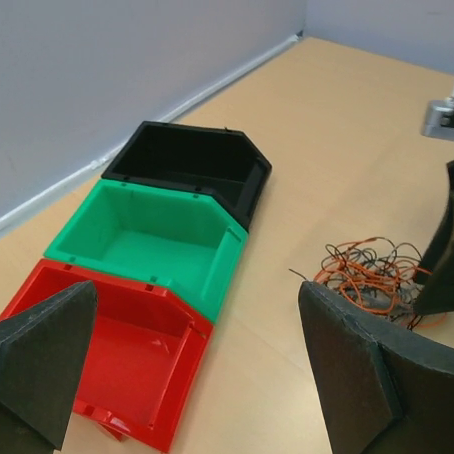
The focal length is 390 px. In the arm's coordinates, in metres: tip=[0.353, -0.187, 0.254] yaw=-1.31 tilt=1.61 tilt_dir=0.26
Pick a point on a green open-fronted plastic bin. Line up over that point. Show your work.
Green open-fronted plastic bin: pixel (170, 239)
Where the gripper would land: (240, 452)
Offset right in the picture ≈ -0.075 m
Offset up in the picture ≈ 0.242 m
Picture right, in the arm's axes = (cos(yaw), sin(yaw)) = (cos(-1.31), sin(-1.31)) = (0.258, -0.966)
Picture up, in the arm's axes = (-sin(yaw), cos(yaw)) = (0.966, 0.258)
Move = offset right × picture right + offset up × picture up = -0.075 × (0.258, -0.966) + 0.242 × (0.966, 0.258) = (0.214, 0.135) m
New position = tip + move = (0.353, -0.187) + (0.214, 0.135) = (0.567, -0.052) m
Distance to move = √(0.214² + 0.135²) = 0.253 m
Already lined up (within 0.02 m)? 0.253 ≥ 0.02, so no
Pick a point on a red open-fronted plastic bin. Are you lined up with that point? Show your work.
Red open-fronted plastic bin: pixel (150, 339)
Where the gripper would land: (240, 452)
Offset right in the picture ≈ -0.088 m
Offset up in the picture ≈ 0.108 m
Picture right, in the arm's axes = (cos(yaw), sin(yaw)) = (cos(-1.31), sin(-1.31)) = (0.258, -0.966)
Picture up, in the arm's axes = (-sin(yaw), cos(yaw)) = (0.966, 0.258)
Move = offset right × picture right + offset up × picture up = -0.088 × (0.258, -0.966) + 0.108 × (0.966, 0.258) = (0.082, 0.113) m
New position = tip + move = (0.353, -0.187) + (0.082, 0.113) = (0.435, -0.074) m
Distance to move = √(0.082² + 0.113²) = 0.140 m
Lined up (within 0.02 m)? 0.140 ≥ 0.02, so no
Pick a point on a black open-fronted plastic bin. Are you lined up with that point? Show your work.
Black open-fronted plastic bin: pixel (214, 162)
Where the gripper would land: (240, 452)
Offset right in the picture ≈ -0.017 m
Offset up in the picture ≈ 0.351 m
Picture right, in the arm's axes = (cos(yaw), sin(yaw)) = (cos(-1.31), sin(-1.31)) = (0.258, -0.966)
Picture up, in the arm's axes = (-sin(yaw), cos(yaw)) = (0.966, 0.258)
Move = offset right × picture right + offset up × picture up = -0.017 × (0.258, -0.966) + 0.351 × (0.966, 0.258) = (0.335, 0.107) m
New position = tip + move = (0.353, -0.187) + (0.335, 0.107) = (0.688, -0.080) m
Distance to move = √(0.335² + 0.107²) = 0.352 m
Lined up (within 0.02 m)? 0.352 ≥ 0.02, so no
